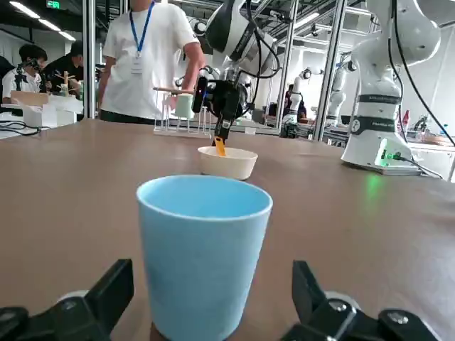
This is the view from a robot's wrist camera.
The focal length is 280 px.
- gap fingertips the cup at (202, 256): 28 millimeters
